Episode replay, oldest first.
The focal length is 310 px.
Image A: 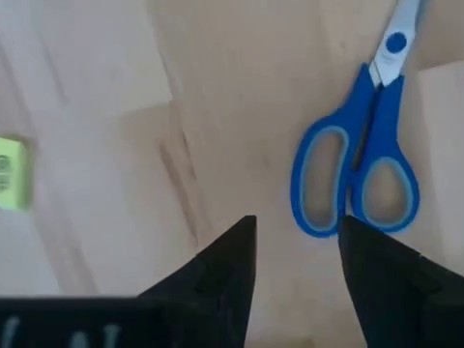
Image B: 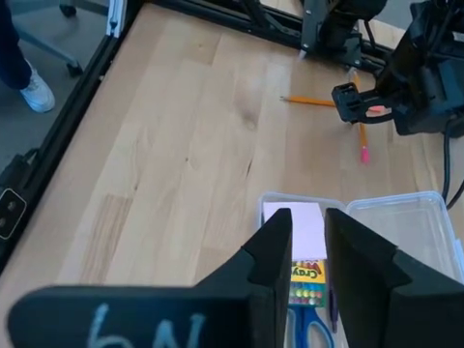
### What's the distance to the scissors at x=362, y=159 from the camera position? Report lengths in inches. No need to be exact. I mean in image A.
The depth at the scissors at x=362, y=159 is 8 inches.

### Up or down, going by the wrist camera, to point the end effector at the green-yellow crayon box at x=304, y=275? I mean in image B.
From the wrist cam's viewpoint, getting the tool on the green-yellow crayon box at x=304, y=275 means going down.

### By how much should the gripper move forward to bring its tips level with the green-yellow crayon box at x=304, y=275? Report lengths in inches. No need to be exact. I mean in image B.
For the fingertips to be even with the green-yellow crayon box at x=304, y=275, the arm must advance 8 inches.

